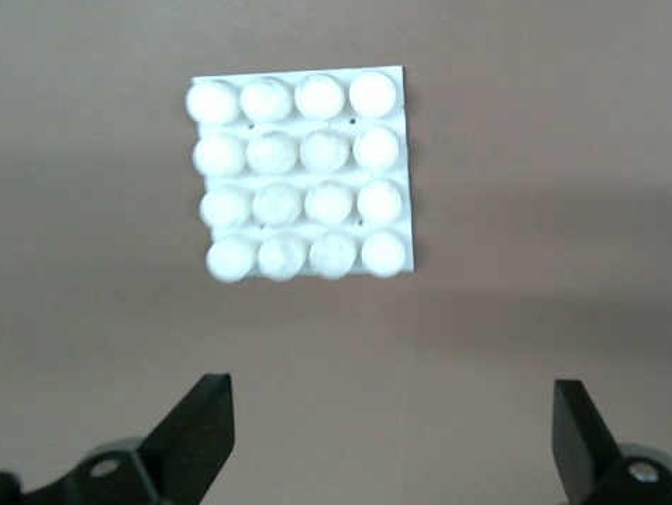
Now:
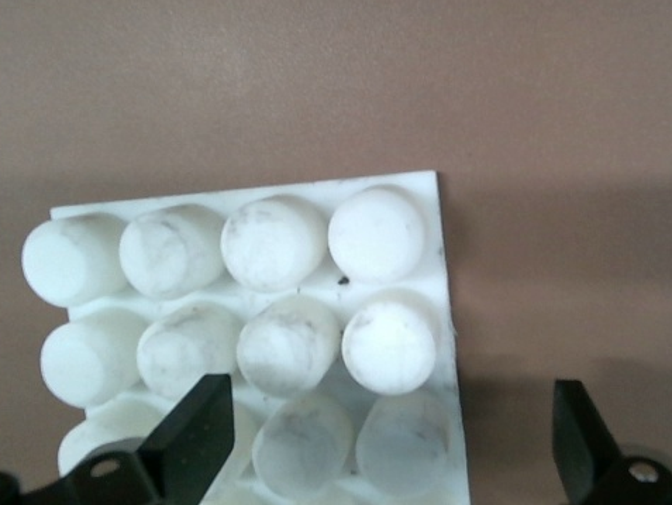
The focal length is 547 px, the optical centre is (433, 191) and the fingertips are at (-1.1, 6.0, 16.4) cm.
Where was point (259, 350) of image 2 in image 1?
[312, 149]
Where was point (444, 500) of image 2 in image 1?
[398, 234]
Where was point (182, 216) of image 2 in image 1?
[274, 80]
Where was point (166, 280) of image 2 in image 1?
[266, 111]
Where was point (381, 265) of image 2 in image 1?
[374, 107]
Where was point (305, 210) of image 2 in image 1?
[337, 81]
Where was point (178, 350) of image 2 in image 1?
[270, 148]
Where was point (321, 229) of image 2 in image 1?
[345, 90]
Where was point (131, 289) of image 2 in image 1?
[244, 118]
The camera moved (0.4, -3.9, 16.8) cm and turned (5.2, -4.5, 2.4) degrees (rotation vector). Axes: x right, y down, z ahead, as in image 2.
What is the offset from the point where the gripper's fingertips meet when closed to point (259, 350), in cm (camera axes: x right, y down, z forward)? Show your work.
In image 1: (312, 149)
Lens distortion: small
Corrected for the turn = (312, 149) rotated by (-5.2, 4.5, -2.4) degrees = (356, 203)
Disparity in y = 203 − 350 = -147 px
Pixels from centre = 203 − 191 = 12 px
Depth = (focal length × move down − pixels from centre × move ahead) / disparity = (547 × (-3.9) − 12 × 16.8) / (-147) = (-2133.3 − 201.6) / (-147) = -2334.9 / (-147) = 15.9 cm
Right of the camera = (x − centre x) × depth / focal length = (259 − 433) × 15.9 / 547 = -5.1 cm
Down from the camera = (y − centre y) × depth / focal length = (350 − 191) × 15.9 / 547 = 4.6 cm
Offset = (right, down, depth) − fingertips = (-5.1, 4.6, 15.9) − (-1.1, 6.0, 16.4) = (-4.0, -1.4, -0.5) cm
Would closing now pinch that exact spot? maybe
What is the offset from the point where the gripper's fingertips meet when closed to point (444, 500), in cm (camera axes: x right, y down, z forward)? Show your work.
In image 1: (398, 234)
Lens distortion: small
Corrected for the turn = (398, 234) rotated by (-5.2, 4.5, -2.4) degrees = (444, 285)
Disparity in y = 285 − 500 = -215 px
Pixels from centre = 285 − 191 = 94 px
Depth = (focal length × move down − pixels from centre × move ahead) / disparity = (547 × (-3.9) − 94 × 16.8) / (-215) = (-2133.3 − 1579.2) / (-215) = -3712.5 / (-215) = 17.3 cm
Right of the camera = (x − centre x) × depth / focal length = (444 − 433) × 17.3 / 547 = 0.3 cm
Down from the camera = (y − centre y) × depth / focal length = (500 − 191) × 17.3 / 547 = 9.8 cm
Offset = (right, down, depth) − fingertips = (0.3, 9.8, 17.3) − (-1.1, 6.0, 16.4) = (1.4, 3.8, 0.9) cm
Would closing now pinch that exact spot? no
